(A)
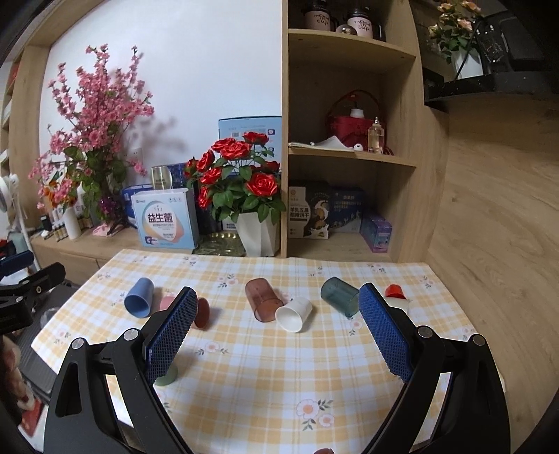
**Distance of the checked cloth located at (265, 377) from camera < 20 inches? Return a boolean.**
true

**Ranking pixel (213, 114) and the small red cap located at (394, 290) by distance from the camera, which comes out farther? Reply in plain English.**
I think pixel (213, 114).

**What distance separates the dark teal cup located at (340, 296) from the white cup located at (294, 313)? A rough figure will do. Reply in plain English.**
It's about 5 inches.

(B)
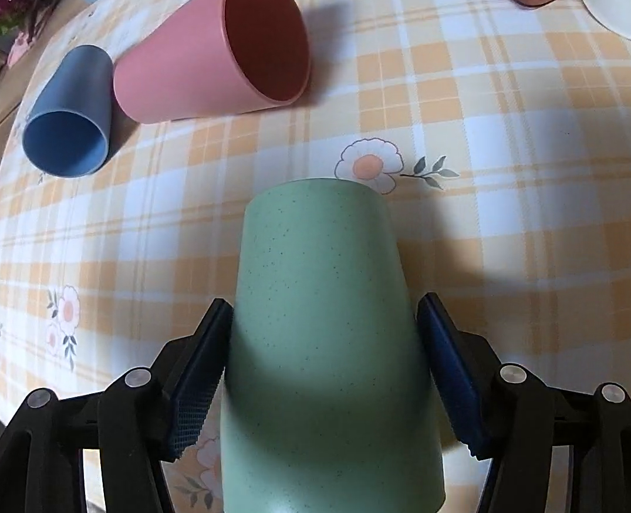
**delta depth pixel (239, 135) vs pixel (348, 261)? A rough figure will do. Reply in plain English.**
by 4 inches

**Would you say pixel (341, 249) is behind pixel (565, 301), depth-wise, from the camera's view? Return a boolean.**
false

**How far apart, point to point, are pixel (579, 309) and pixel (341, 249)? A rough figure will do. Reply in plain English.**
Straight line: 4 inches.

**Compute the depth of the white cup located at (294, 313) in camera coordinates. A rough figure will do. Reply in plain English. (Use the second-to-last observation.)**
The white cup located at (294, 313) sits about 17 inches away.

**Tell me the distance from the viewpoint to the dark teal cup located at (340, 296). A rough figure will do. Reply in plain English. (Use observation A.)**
About 18 inches from the camera.

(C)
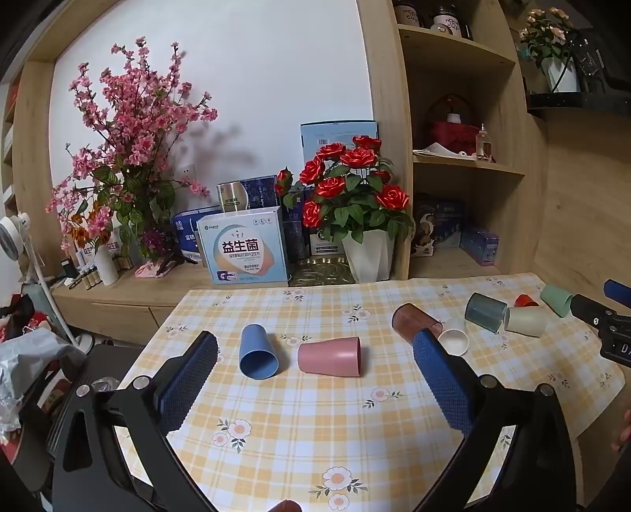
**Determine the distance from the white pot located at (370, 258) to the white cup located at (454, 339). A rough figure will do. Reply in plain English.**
Approximately 13 inches.

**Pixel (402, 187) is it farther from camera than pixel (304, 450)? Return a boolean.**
true

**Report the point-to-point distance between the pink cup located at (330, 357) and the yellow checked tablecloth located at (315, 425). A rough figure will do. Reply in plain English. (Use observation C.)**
About 5 inches, straight-line.

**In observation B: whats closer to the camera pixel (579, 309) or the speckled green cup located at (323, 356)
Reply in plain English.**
Pretty sure it's the speckled green cup located at (323, 356).

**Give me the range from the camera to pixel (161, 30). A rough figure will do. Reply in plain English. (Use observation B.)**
Looks like 6 inches.

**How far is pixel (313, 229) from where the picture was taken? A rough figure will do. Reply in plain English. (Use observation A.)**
About 35 inches.

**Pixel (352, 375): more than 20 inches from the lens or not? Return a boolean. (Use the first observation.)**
false

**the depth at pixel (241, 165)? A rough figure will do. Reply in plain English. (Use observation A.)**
About 23 inches from the camera.

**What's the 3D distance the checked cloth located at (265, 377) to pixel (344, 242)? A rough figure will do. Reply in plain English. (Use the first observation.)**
Roughly 26 inches.

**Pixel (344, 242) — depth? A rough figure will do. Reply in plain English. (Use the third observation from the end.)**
Pixel (344, 242) sits about 34 inches away.

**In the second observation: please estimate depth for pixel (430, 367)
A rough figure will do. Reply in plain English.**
It's about 4 inches away.

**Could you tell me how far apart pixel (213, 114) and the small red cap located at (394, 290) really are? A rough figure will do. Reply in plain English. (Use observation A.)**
Around 39 inches, point to point.

